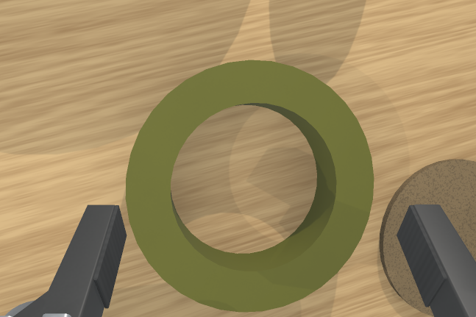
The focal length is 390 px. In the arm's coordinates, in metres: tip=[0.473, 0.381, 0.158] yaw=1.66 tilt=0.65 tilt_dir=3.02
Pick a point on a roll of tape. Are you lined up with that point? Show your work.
Roll of tape: at (319, 229)
Spot straight below the gripper: (232, 187)
Offset right in the picture ≈ 0.039 m
Offset up in the picture ≈ -0.018 m
Picture right, in the arm's axes = (cos(yaw), sin(yaw)) = (cos(1.66), sin(1.66)) = (-0.089, 0.996)
Picture up, in the arm's axes = (-sin(yaw), cos(yaw)) = (-0.996, -0.089)
Move = offset right × picture right + offset up × picture up = 0.039 × (-0.089, 0.996) + (-0.018) × (-0.996, -0.089) = (0.014, 0.040) m
New position = tip + move = (0.473, 0.381) + (0.014, 0.040) = (0.487, 0.421) m
Length of the move = √(0.014² + 0.040²) = 0.042 m
Lined up (within 0.02 m)? 0.042 ≥ 0.02, so no
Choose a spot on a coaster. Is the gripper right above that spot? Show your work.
Coaster: at (471, 214)
Spot straight below the gripper: (232, 187)
Offset right in the picture ≈ 0.134 m
Offset up in the picture ≈ -0.018 m
Picture right, in the arm's axes = (cos(yaw), sin(yaw)) = (cos(1.66), sin(1.66)) = (-0.089, 0.996)
Picture up, in the arm's axes = (-sin(yaw), cos(yaw)) = (-0.996, -0.089)
Move = offset right × picture right + offset up × picture up = 0.134 × (-0.089, 0.996) + (-0.018) × (-0.996, -0.089) = (0.006, 0.135) m
New position = tip + move = (0.473, 0.381) + (0.006, 0.135) = (0.479, 0.516) m
Length of the move = √(0.006² + 0.135²) = 0.135 m
Lined up (within 0.02 m)? 0.135 ≥ 0.02, so no
